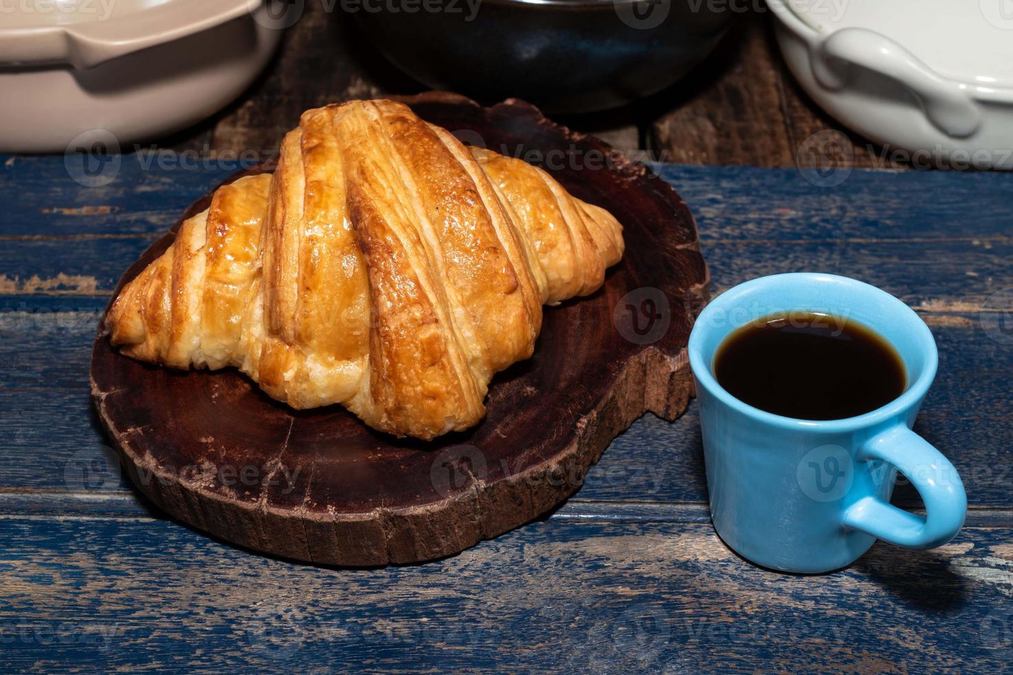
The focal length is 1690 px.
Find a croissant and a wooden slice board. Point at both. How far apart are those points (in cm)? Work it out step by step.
Croissant: at (369, 271), depth ≈ 49.9 cm
Wooden slice board: at (456, 472), depth ≈ 50.4 cm
Gap in the image plane ≈ 6.5 cm
Depth gap = 50.4 − 49.9 = 0.5 cm
Straight-line distance = √(gap in the image plane² + depth gap²) = √(6.5² + 0.5²) = 6.5 cm
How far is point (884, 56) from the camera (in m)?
0.620
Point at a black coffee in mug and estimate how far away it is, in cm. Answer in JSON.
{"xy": [810, 366], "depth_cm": 48.7}
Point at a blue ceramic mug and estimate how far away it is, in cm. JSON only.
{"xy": [821, 459], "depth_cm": 46.0}
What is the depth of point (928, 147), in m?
0.653
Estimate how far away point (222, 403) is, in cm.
53.0
